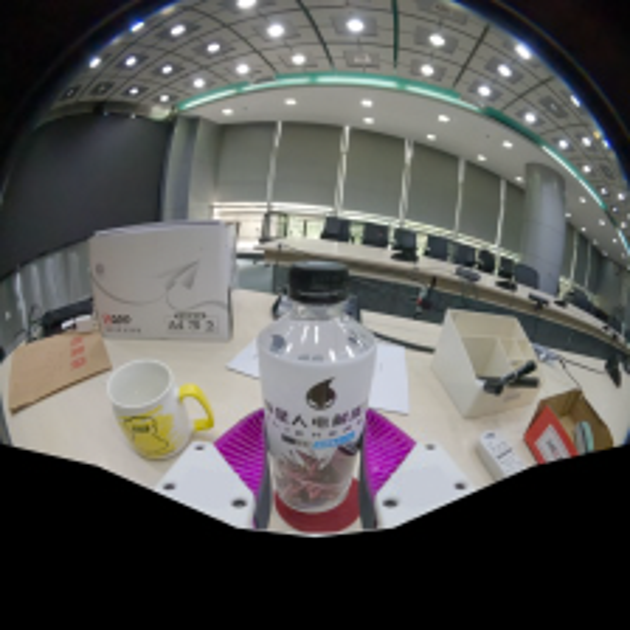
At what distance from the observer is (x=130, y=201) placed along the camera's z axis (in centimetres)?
265.4

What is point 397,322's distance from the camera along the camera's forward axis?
25.00 inches

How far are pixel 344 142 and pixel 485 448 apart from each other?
524.3 centimetres

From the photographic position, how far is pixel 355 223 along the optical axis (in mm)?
4496

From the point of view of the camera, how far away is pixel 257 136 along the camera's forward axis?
3958mm

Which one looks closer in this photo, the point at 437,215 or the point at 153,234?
the point at 153,234

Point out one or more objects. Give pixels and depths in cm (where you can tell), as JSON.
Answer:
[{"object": "open white box", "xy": [496, 361], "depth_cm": 36.1}, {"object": "clear plastic bottle", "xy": [310, 389]}, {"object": "white mug", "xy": [153, 412], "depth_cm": 17.6}, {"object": "cardboard box", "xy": [52, 369]}, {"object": "orange carton", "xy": [566, 426]}, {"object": "pale table", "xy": [82, 431]}]

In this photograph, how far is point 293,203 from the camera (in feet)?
14.925

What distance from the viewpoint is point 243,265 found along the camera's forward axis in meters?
4.411

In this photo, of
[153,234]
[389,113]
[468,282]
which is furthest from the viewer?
[389,113]

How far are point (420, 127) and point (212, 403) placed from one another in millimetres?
4818

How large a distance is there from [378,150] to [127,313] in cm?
520.9

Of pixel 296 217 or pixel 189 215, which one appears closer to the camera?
pixel 189 215

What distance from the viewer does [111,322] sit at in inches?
14.44

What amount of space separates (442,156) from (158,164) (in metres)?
5.616

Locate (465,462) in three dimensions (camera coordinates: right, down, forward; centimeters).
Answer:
(19.3, 19.3, 22.7)

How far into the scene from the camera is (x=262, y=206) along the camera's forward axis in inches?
178.96

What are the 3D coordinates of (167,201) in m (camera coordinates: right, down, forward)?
(-2.585, -1.951, 3.338)
